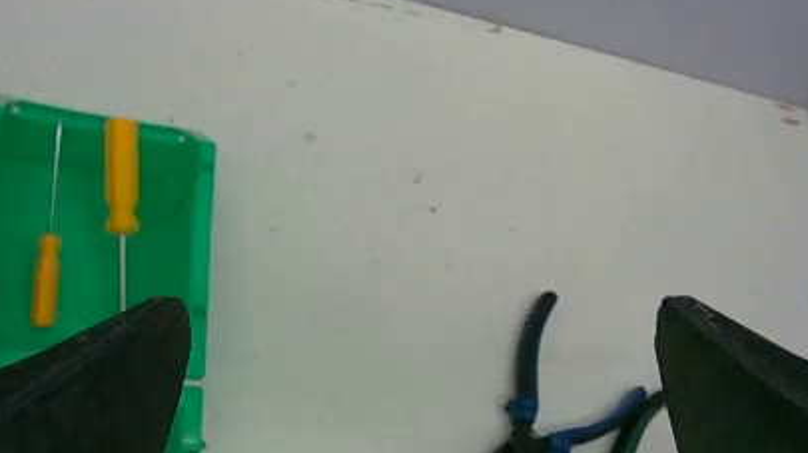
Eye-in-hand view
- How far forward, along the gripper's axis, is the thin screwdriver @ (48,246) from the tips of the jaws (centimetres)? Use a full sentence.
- The thin screwdriver @ (48,246) lies ahead of the gripper tips, along the gripper axis, by 18.4 centimetres.
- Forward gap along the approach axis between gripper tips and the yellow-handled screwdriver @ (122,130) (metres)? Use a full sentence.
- The forward offset of the yellow-handled screwdriver @ (122,130) from the gripper's fingertips along the approach axis is 0.242 metres.
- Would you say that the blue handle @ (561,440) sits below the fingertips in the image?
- Yes.
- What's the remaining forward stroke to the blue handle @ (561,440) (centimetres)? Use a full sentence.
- Along where the gripper points, the separation between its tips and the blue handle @ (561,440) is 14.4 centimetres.
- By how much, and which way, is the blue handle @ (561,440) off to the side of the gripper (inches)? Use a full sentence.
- Seen from the wrist camera, the blue handle @ (561,440) is offset from the fingertips by 3.3 inches right.
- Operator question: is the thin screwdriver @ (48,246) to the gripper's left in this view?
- Yes
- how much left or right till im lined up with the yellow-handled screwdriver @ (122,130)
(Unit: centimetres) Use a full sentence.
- The left/right displacement of the yellow-handled screwdriver @ (122,130) relative to the tool tip is 18.2 centimetres left.
